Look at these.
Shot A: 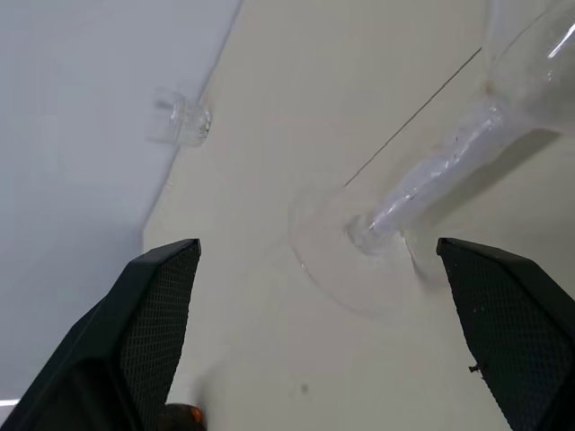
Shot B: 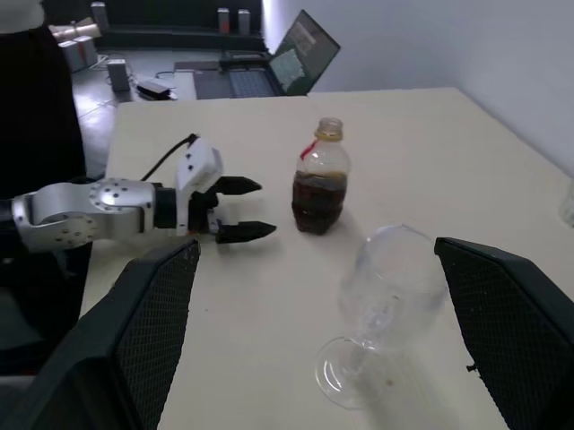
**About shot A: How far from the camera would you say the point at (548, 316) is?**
Maybe 2.4 inches.

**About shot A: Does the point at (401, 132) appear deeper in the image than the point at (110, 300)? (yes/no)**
yes

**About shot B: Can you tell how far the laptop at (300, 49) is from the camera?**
Looks like 39.5 inches.

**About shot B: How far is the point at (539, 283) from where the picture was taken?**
The point at (539, 283) sits about 2.7 inches away.

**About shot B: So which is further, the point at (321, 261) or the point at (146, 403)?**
The point at (321, 261), I'd say.

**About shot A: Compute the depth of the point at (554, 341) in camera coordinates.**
Looks like 2.4 inches.

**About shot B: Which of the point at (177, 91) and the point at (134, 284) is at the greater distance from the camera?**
That would be the point at (177, 91).

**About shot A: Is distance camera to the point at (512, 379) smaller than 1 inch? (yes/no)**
no

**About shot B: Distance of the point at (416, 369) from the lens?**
Its depth is about 13.5 inches.

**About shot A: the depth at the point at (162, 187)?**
It's roughly 29.8 inches from the lens.

